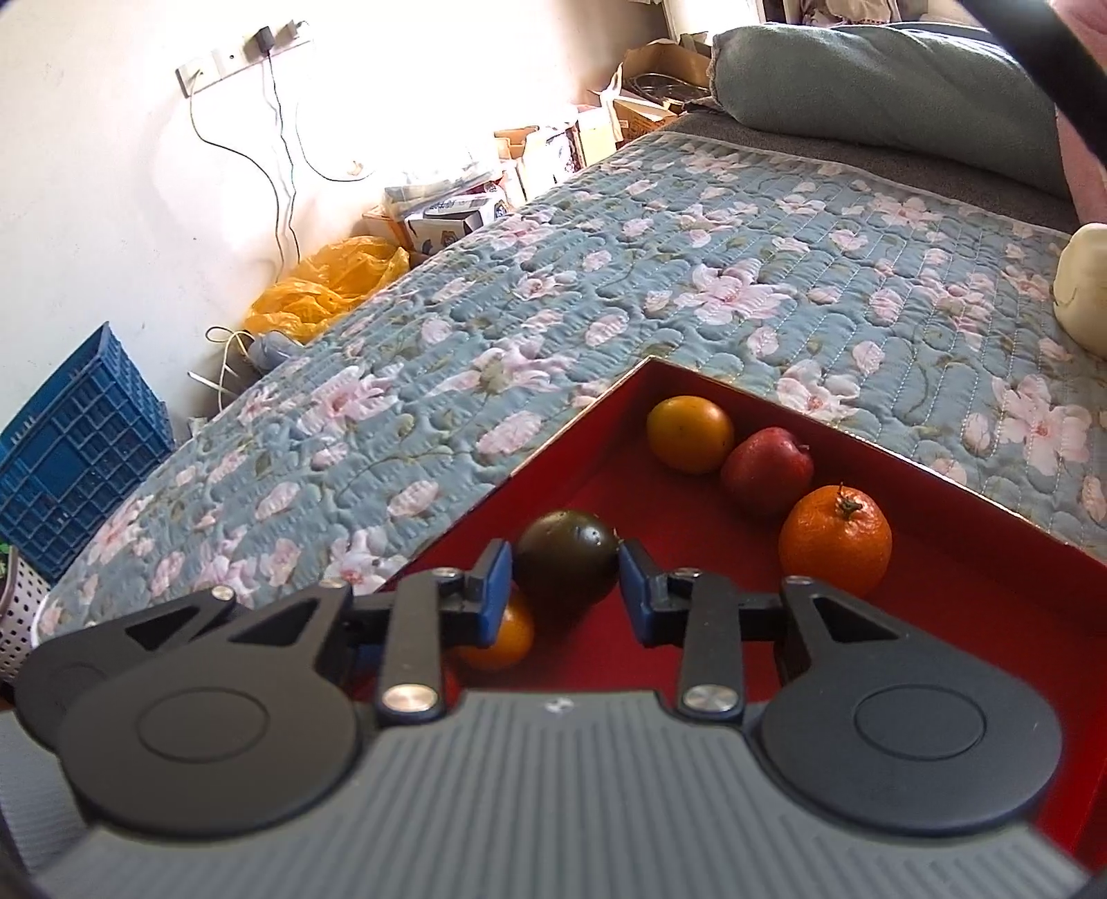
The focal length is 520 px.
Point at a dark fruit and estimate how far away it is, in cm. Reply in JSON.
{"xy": [568, 564], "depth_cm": 12.6}
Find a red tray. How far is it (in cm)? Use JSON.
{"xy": [969, 575], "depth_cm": 13.9}
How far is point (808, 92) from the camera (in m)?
0.442
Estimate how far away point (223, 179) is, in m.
0.905
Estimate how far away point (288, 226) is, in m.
1.075
